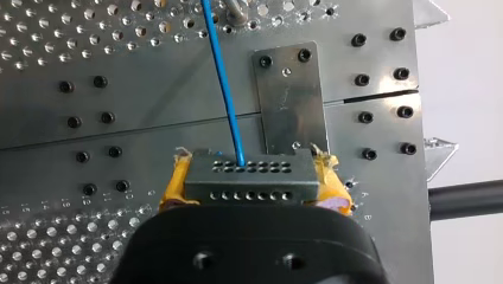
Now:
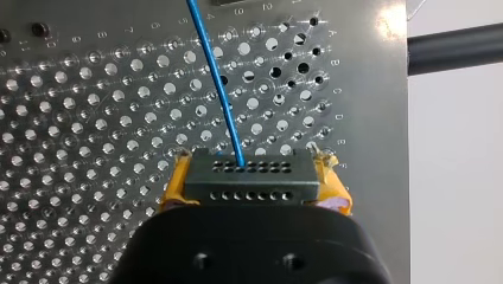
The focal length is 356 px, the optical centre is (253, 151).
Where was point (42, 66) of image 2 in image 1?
[117, 214]
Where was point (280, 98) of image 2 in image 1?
hidden
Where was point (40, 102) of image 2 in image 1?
[112, 243]
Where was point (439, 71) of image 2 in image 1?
[455, 218]
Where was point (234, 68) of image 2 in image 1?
hidden
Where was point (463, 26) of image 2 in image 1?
[473, 181]
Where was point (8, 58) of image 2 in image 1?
[90, 207]
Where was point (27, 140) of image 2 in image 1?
[96, 274]
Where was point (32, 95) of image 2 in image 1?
[106, 237]
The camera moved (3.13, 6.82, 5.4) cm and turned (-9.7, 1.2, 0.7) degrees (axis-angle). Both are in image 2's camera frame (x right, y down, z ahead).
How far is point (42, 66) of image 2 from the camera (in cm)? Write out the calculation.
In image 1: (117, 214)
Lens distortion: small
Corrected for the turn = (117, 214) rotated by (9.7, -1.2, -0.7) degrees = (111, 155)
Disparity in y = 155 − 66 = 89 px
Pixels from centre = 155 − 151 = 4 px
Depth = (focal length × move down − pixels from centre × move ahead) / disparity = (356 × 6.82 − 4 × 5.4) / 89 = (2427.92 − 21.6) / 89 = 2406.32 / 89 = 27.0 cm
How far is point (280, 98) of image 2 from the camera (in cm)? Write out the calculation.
In image 1: hidden, so can't triangulate
Estimated depth ≈ 28.5 cm
